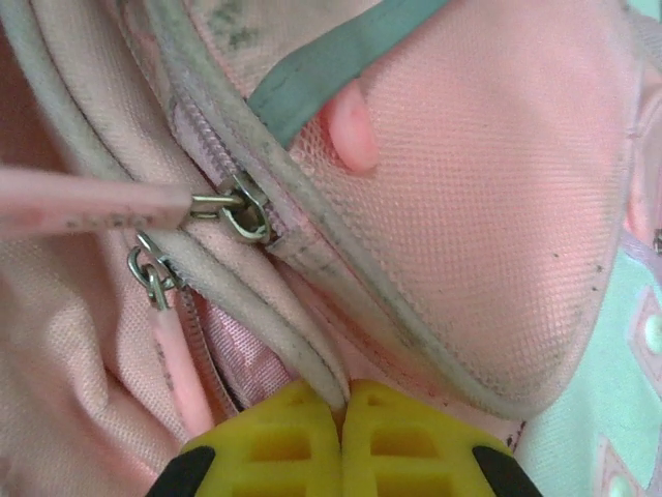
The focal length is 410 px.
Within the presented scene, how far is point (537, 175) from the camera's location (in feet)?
0.384

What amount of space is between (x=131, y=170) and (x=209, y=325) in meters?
0.031

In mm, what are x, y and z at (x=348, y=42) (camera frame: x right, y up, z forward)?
(3, 42, 81)

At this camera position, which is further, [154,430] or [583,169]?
[583,169]

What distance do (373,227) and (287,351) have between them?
0.093ft

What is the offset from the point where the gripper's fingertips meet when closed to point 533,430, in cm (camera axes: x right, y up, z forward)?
(5.2, -1.3, 1.6)

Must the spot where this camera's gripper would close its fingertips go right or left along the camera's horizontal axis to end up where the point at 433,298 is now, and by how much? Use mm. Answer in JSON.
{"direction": "right", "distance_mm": 19}

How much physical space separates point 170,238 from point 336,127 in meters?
0.036

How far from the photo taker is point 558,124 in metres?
0.132

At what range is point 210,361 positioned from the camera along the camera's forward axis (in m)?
0.080

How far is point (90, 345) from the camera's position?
0.076 meters

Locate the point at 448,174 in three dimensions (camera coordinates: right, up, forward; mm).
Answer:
(28, 18, 96)

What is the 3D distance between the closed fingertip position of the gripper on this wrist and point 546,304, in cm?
6.0

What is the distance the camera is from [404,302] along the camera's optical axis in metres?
0.078

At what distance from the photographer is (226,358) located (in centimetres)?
8.0

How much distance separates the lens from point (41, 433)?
0.073 meters

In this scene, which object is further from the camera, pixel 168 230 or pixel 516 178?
pixel 516 178

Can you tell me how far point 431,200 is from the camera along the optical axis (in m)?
0.090

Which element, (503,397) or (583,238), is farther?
(583,238)

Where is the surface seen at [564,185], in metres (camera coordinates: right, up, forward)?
(0.071, 0.020, 0.123)

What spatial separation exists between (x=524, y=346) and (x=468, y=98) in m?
0.066

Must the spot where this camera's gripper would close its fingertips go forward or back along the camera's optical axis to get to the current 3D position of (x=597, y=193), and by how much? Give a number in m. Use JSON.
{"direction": "forward", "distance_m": 0.039}

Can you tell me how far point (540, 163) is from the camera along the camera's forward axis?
11.9cm

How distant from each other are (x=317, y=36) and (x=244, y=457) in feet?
0.242

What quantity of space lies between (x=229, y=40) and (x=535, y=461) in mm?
123

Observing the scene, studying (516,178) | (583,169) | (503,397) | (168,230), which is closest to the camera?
(168,230)

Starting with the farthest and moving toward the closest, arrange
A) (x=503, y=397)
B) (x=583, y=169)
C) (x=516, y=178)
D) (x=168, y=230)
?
(x=583, y=169), (x=516, y=178), (x=503, y=397), (x=168, y=230)
